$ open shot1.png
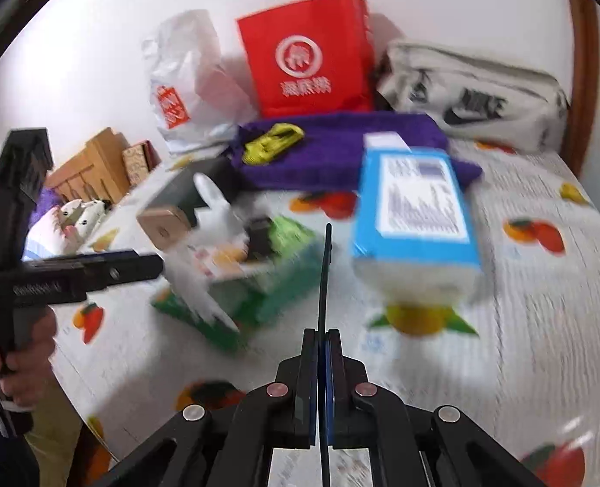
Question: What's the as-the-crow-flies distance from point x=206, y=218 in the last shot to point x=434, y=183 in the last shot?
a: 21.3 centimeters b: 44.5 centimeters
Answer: a

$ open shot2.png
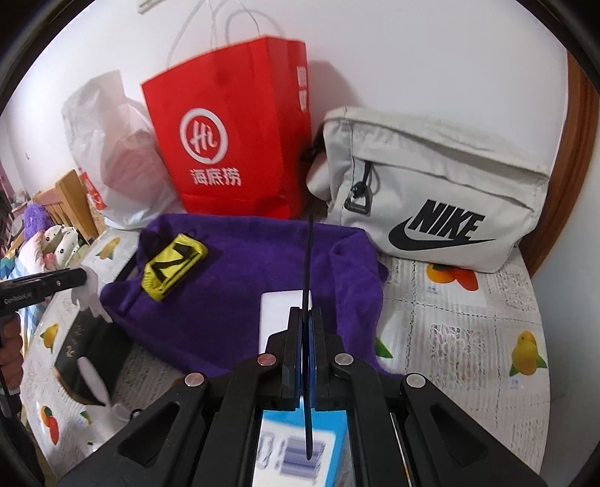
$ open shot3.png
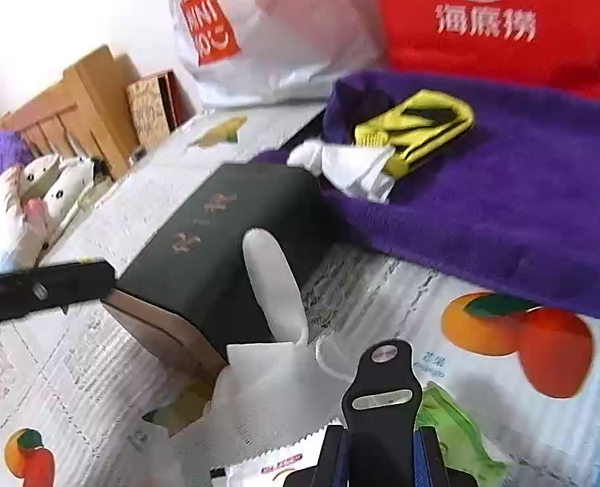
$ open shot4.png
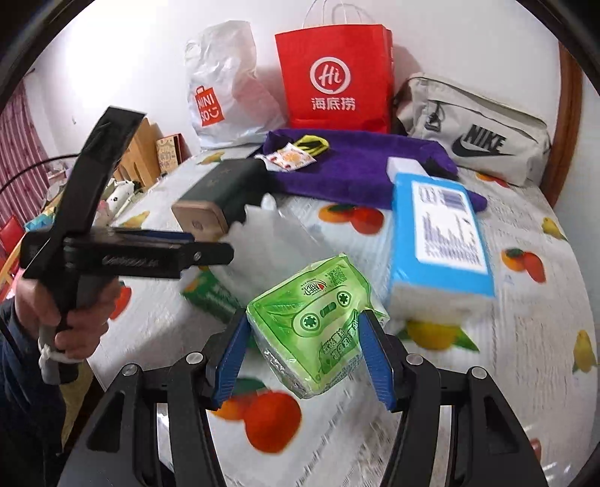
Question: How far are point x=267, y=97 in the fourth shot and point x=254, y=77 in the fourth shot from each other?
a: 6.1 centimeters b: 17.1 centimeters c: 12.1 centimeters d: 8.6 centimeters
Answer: a

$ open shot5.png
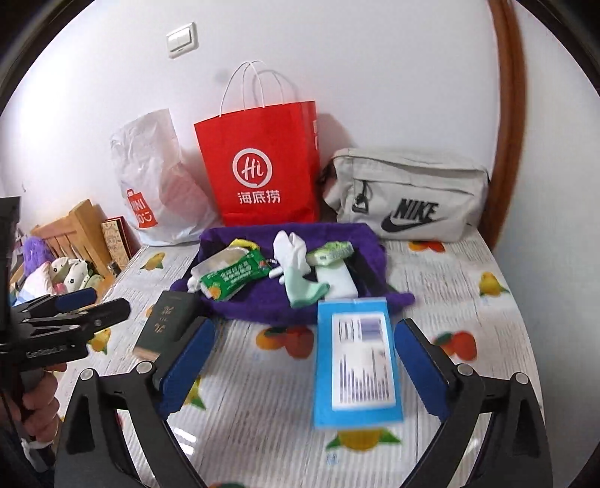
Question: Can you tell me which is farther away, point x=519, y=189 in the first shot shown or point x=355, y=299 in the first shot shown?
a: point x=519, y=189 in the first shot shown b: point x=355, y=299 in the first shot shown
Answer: a

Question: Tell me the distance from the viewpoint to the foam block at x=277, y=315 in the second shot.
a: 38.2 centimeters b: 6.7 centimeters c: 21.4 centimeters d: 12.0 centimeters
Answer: c

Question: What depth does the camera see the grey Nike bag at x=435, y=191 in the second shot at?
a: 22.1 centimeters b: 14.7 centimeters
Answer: a

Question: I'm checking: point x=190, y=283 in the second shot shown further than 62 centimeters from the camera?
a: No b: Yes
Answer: a

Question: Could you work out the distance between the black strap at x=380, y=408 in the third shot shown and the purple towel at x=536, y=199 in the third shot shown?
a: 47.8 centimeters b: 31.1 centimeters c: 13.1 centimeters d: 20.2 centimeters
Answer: d

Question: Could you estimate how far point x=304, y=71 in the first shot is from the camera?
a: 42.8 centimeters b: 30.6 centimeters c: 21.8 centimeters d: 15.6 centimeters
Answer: a

